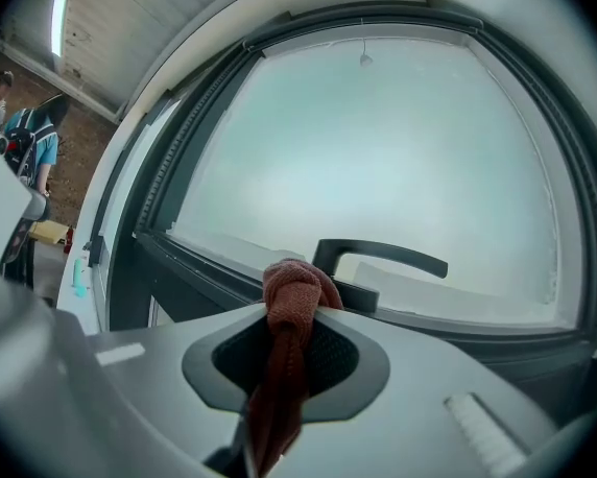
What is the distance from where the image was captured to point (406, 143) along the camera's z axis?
179mm

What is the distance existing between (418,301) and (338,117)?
29.7 centimetres

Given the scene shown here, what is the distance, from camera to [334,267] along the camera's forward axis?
15.6 cm

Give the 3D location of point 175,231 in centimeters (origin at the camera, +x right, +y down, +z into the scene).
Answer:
(-30.1, -1.6, 32.7)

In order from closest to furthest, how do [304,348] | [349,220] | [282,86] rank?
[304,348] → [349,220] → [282,86]

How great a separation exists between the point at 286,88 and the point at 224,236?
0.392m

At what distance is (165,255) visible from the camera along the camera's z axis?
0.615 feet

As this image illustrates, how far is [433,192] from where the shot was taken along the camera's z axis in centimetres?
15.8

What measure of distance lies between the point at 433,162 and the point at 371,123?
113 millimetres

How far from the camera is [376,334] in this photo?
2.56 inches

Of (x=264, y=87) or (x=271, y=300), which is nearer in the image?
(x=271, y=300)

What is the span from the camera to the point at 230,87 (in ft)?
1.138

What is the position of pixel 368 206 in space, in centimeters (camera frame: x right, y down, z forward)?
(8.8, -4.0, 18.5)

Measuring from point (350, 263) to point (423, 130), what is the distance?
229 mm

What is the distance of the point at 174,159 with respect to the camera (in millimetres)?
296

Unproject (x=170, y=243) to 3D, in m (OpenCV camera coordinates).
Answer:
(-0.221, 0.011, 0.227)

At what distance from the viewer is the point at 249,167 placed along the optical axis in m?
0.274

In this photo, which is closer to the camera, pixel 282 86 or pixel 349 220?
pixel 349 220

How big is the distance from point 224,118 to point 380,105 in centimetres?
41.8

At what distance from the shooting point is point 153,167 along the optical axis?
0.279 m

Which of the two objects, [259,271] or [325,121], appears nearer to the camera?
[259,271]

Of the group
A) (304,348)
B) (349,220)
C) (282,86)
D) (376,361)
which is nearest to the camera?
(376,361)

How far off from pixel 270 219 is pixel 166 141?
0.371 m
